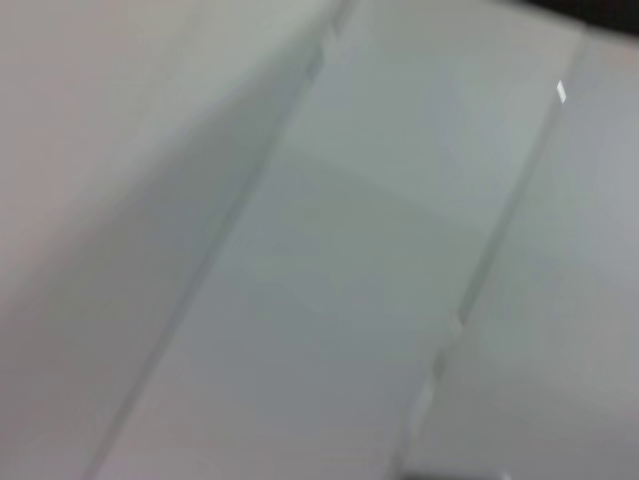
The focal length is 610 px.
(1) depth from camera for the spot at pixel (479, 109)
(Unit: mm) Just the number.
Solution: 985
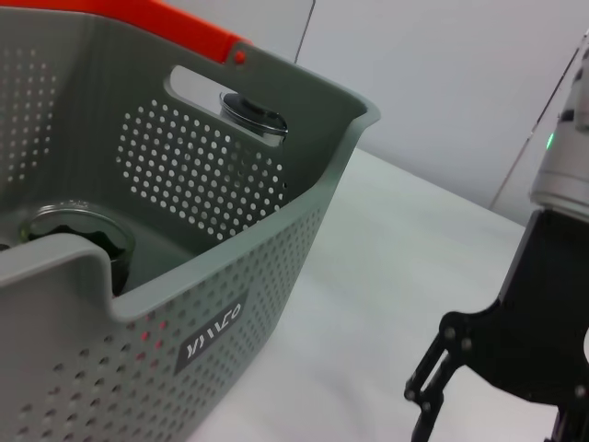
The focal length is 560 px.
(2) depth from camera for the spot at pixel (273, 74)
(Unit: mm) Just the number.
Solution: 410
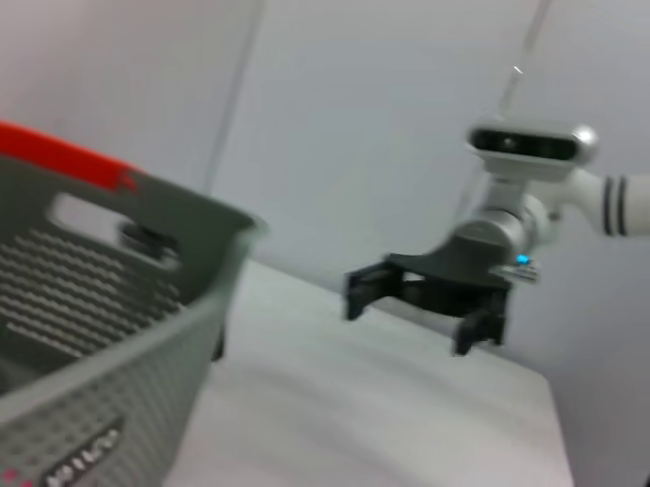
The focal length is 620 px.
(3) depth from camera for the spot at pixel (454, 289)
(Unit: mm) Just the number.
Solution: 453
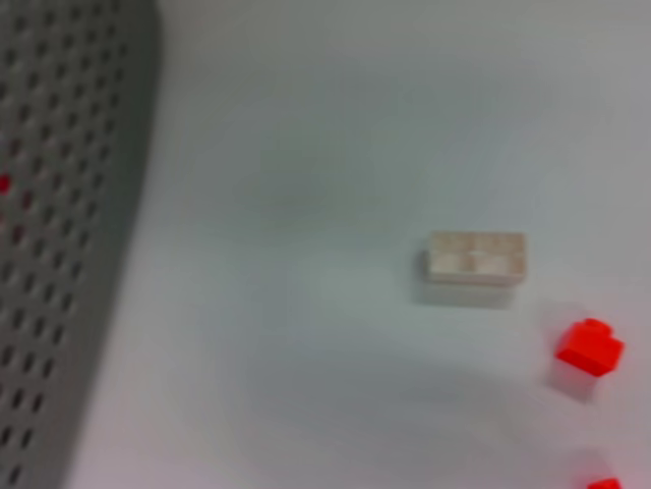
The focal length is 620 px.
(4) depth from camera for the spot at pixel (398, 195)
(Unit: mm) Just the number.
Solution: 228
